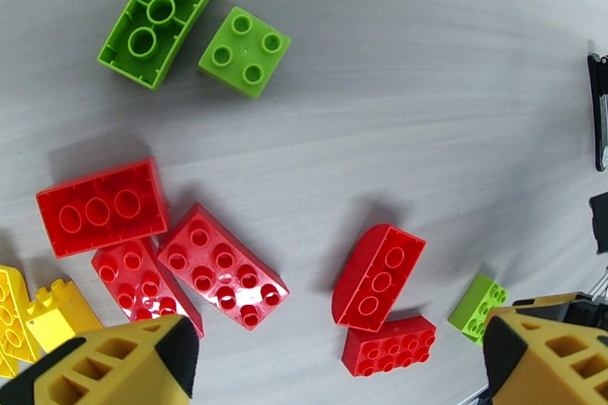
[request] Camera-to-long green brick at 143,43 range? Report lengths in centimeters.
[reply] 12.0 centimetres
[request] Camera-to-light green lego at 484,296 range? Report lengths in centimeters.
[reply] 23.6 centimetres
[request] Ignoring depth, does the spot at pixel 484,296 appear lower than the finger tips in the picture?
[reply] no
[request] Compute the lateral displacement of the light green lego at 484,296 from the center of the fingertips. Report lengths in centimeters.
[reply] right 12.0 centimetres
